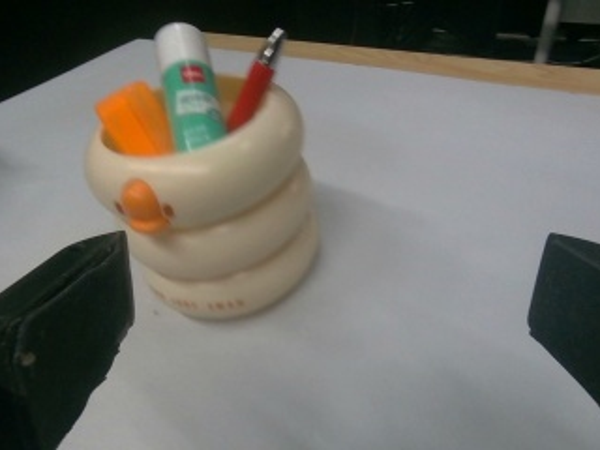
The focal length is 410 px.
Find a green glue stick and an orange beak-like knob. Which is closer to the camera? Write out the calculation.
Green glue stick: at (182, 51), depth ~ 18.7 cm
Orange beak-like knob: at (141, 207), depth ~ 15.5 cm
Compare the depths: 15.5 < 18.7
Answer: orange beak-like knob
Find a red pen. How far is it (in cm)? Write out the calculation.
Pixel: (263, 70)
Edge pixels: (238, 125), (280, 29)
Apparent span = sqrt((280 - 238)**2 + (125 - 29)**2) = 105 px
Physical span ~ 4.5 cm
Depth = focal length * physical span / apparent span = 410 * 4.5 / 105 = 17.6 cm
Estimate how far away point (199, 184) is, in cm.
15.5
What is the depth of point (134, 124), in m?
0.178
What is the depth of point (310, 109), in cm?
37.8
